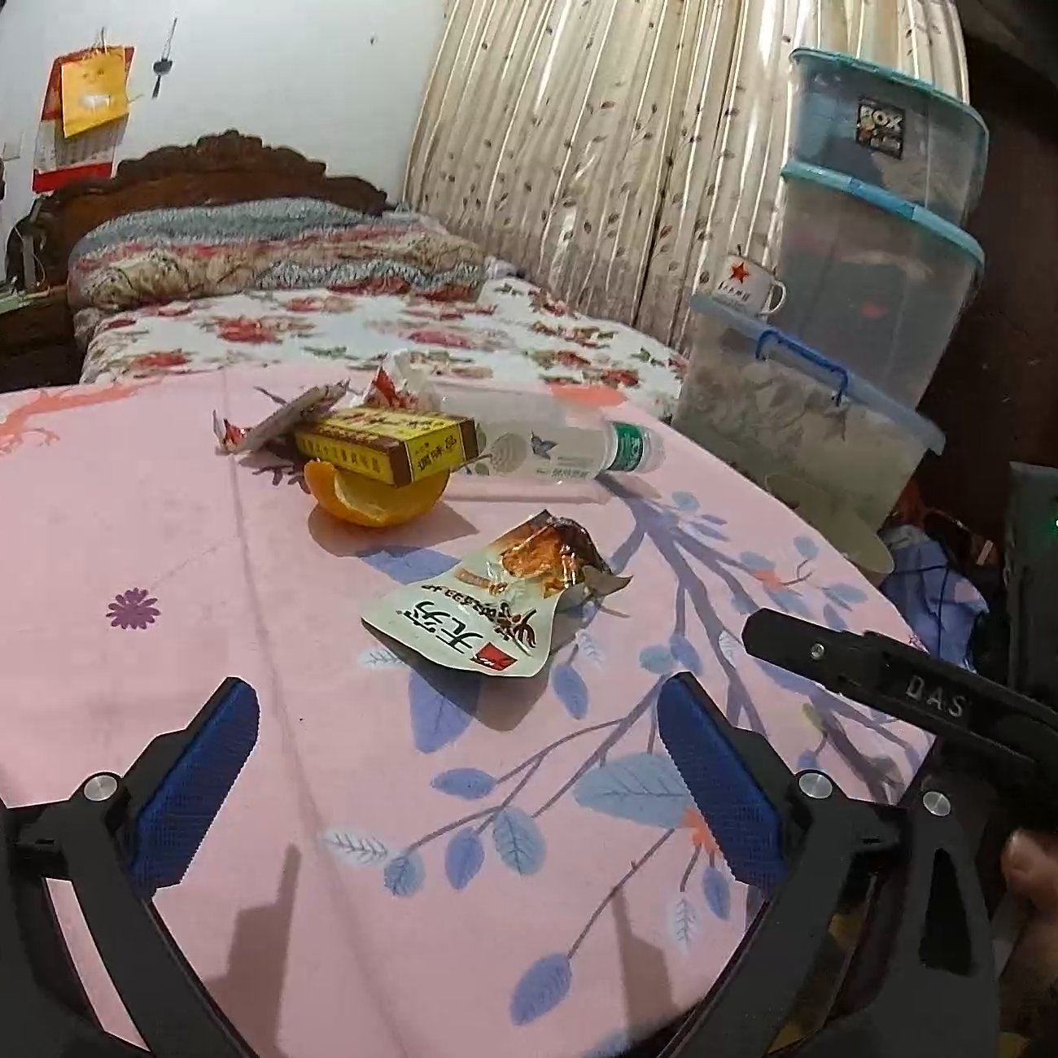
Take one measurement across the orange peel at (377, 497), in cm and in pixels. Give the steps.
Real size ≈ 7.1 cm
Opposite edges: (309, 492), (438, 502)
Size in pixels = √((438 − 309)² + (502 − 492)²) = 129 px
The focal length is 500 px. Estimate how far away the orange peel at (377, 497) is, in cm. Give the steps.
Depth = focal length × real size / size in pixels = 500 × 7.1 / 129 = 27.5 cm
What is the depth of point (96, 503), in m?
0.24
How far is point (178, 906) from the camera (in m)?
0.10
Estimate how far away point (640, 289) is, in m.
1.39
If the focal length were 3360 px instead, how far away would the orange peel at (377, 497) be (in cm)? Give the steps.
Depth = focal length × real size / size in pixels = 3360 × 7.1 / 129 = 184.9 cm
